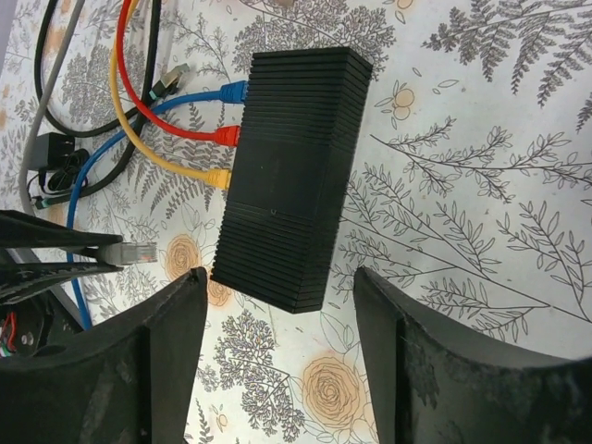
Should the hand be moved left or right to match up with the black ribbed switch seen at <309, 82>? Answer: The black ribbed switch seen at <309, 82> is positioned to the gripper's right.
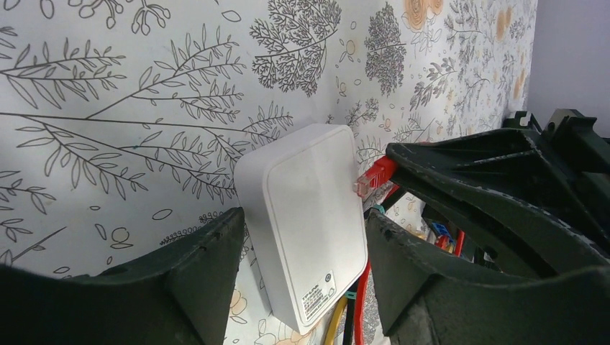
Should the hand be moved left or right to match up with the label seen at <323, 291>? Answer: The label seen at <323, 291> is positioned to the gripper's right.
